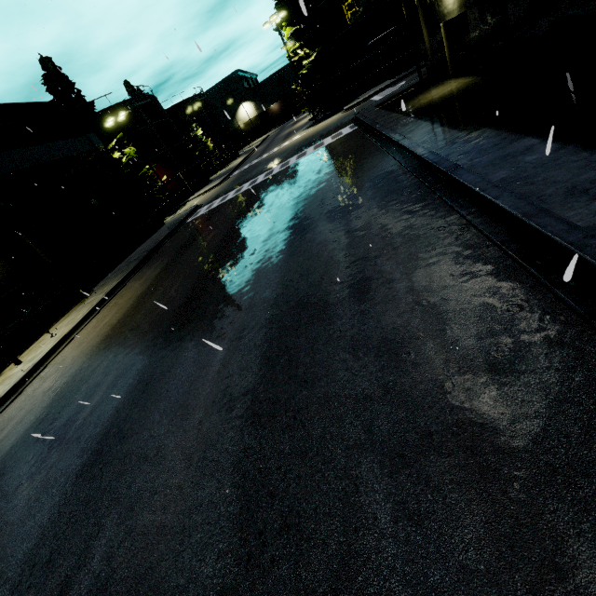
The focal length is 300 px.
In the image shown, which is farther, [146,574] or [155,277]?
[155,277]

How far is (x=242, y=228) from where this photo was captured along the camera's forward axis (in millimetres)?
13406

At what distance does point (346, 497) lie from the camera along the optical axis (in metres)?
2.95

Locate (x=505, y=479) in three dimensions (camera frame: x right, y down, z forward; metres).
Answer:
(1.73, 1.51, 2.48)

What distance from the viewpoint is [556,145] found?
5590 mm

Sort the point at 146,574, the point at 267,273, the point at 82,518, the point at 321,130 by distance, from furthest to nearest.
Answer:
1. the point at 321,130
2. the point at 267,273
3. the point at 82,518
4. the point at 146,574

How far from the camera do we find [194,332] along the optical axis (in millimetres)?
7504

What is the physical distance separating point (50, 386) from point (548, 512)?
12.3 m

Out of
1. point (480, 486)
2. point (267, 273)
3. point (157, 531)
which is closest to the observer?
point (480, 486)

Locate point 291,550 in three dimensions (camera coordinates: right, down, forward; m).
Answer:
(-0.07, 2.40, 2.83)

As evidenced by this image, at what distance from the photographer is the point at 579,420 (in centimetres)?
255

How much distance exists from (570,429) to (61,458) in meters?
8.11

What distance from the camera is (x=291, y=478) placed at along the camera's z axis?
11.1 ft

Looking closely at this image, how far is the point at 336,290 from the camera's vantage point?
589 cm

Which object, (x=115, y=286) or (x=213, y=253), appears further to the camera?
(x=115, y=286)

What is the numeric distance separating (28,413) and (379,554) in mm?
10557

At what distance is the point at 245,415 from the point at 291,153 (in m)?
25.4

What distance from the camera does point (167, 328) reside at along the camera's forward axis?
28.2 ft

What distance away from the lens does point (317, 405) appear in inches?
157

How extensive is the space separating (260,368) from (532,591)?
3.94 metres

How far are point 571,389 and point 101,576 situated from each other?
552 centimetres

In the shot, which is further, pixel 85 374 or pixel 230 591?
pixel 85 374

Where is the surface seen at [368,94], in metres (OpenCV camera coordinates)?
(7.10, -20.55, 30.09)
